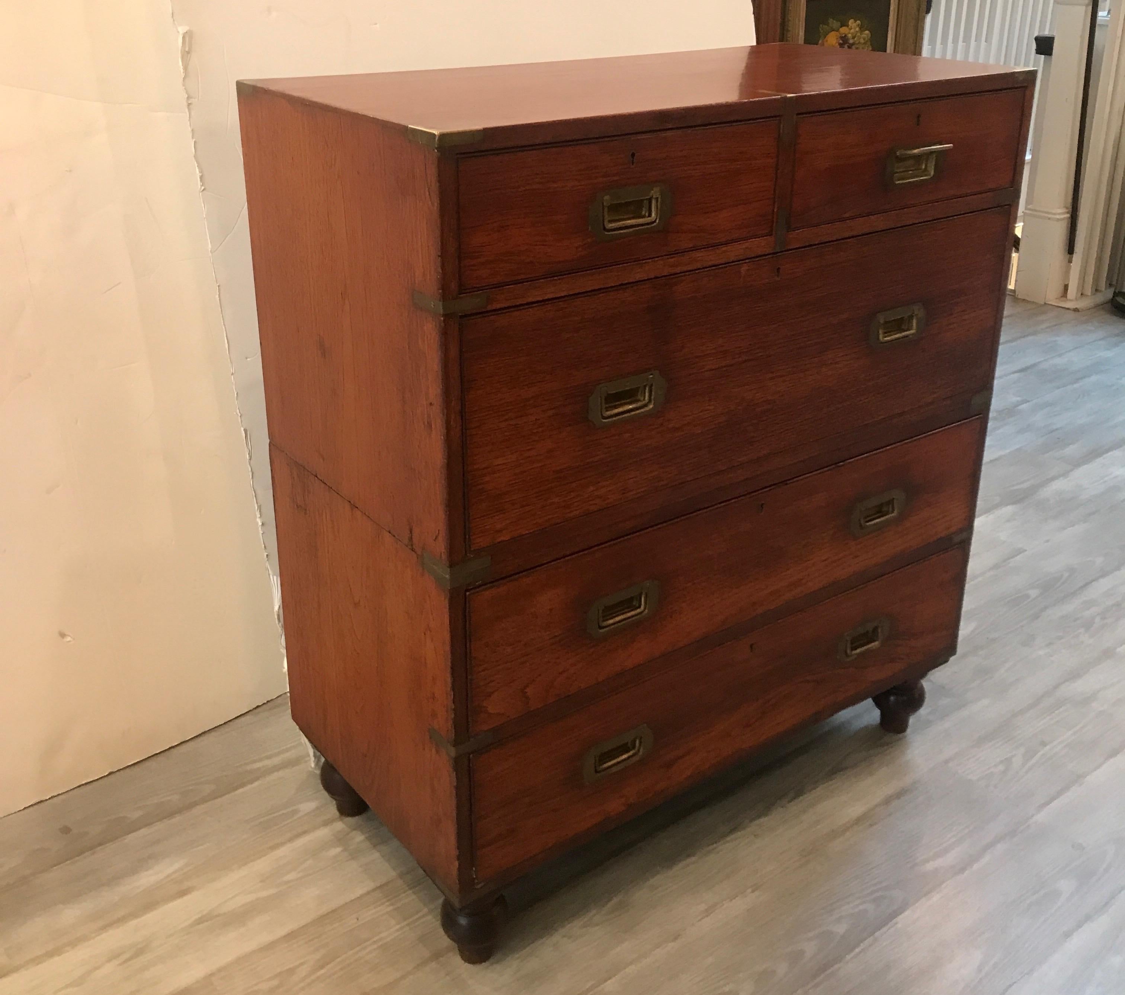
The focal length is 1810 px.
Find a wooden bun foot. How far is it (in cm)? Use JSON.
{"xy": [474, 928], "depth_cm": 261.4}
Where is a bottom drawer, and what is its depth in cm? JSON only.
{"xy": [708, 712], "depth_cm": 274.7}
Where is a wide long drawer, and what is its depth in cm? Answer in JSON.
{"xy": [718, 369], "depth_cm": 249.6}
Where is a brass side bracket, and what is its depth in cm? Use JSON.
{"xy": [450, 304], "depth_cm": 220.1}
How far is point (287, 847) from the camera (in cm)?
286.7
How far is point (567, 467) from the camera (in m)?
2.386
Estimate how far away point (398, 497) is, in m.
2.403
